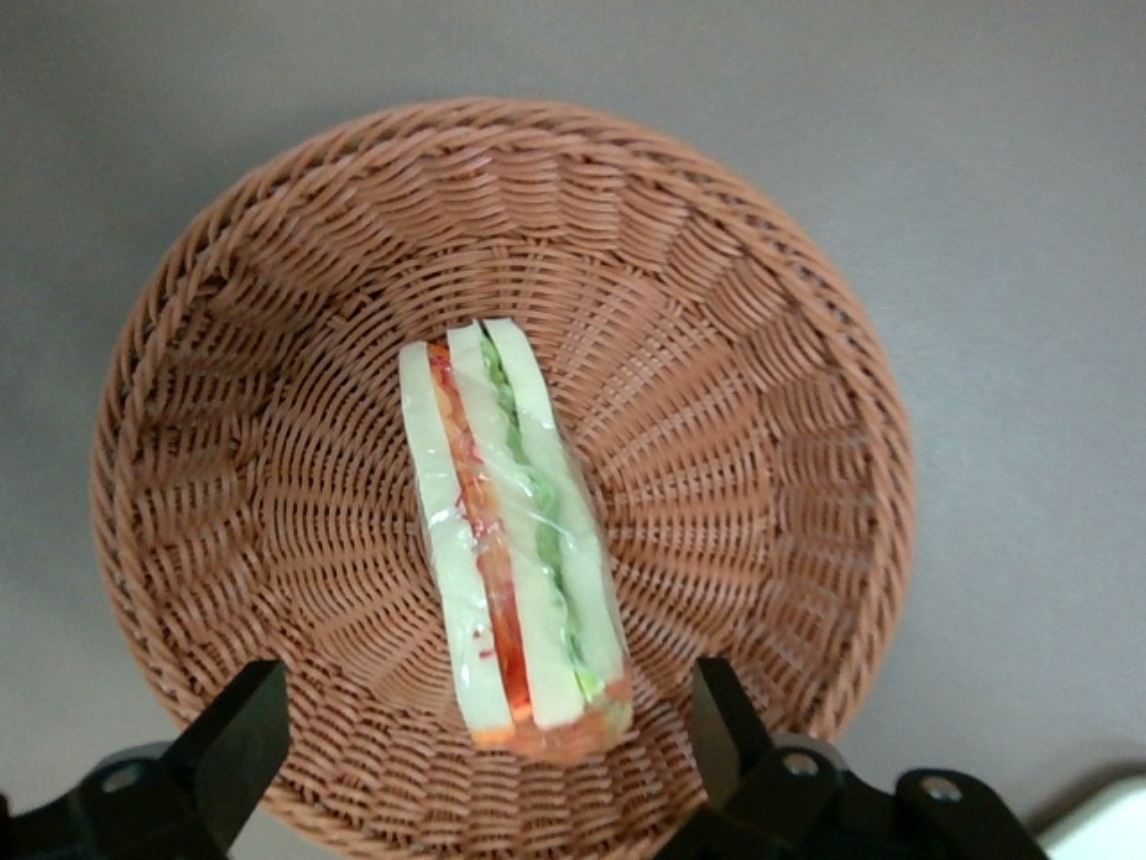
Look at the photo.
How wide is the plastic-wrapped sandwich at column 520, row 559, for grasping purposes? 5.0 centimeters.
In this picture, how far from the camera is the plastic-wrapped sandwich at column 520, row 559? 19.6 centimeters.
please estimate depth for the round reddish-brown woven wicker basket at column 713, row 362 27.1 centimeters.
